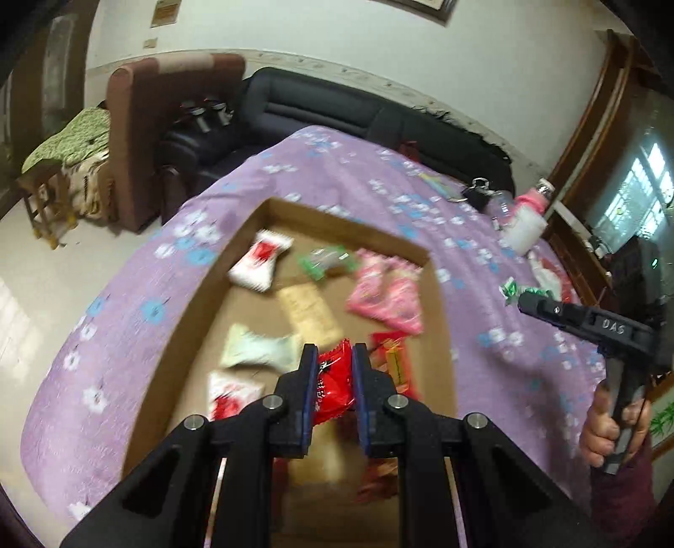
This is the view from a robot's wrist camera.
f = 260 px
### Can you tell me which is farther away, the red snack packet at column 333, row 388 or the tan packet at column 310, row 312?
The farther one is the tan packet.

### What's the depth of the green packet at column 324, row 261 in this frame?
That's 0.258 meters.

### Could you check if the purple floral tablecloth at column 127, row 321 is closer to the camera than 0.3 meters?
Yes.

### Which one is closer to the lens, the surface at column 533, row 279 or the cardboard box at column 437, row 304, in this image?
Should be the cardboard box at column 437, row 304.

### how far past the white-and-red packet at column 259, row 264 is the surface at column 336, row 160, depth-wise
By about 0.264 meters.

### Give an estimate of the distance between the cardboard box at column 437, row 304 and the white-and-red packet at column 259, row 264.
Around 0.179 meters.

